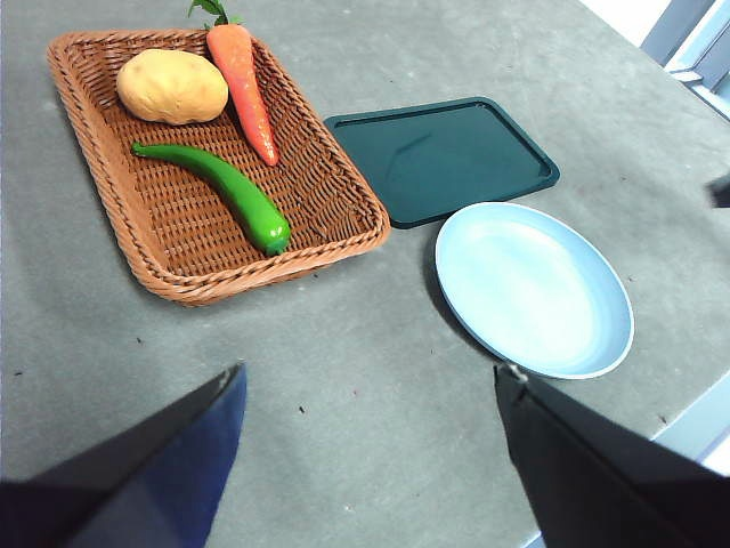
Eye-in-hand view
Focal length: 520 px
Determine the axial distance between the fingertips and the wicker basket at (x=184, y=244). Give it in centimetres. Something like 27.5 centimetres.
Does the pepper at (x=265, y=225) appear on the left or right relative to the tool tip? For the pepper at (x=265, y=225), it's left.
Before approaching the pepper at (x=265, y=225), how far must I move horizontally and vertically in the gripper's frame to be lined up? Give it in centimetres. In the gripper frame, pointing the fingers straight at the pepper at (x=265, y=225) calls for a shift of 8.4 centimetres to the left and 3.3 centimetres down.
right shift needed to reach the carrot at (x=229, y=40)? no
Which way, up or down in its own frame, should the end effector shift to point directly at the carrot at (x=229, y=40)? For pointing at the carrot at (x=229, y=40), the required vertical shift in the gripper's frame is up.
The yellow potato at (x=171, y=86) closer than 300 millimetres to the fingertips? no
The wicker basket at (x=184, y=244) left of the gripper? yes
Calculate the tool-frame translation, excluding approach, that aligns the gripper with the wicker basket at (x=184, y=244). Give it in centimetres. It's 14.9 centimetres to the left and 4.9 centimetres down in the gripper's frame.
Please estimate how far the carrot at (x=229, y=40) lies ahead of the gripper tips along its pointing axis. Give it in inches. About 16.3 inches along the axis.
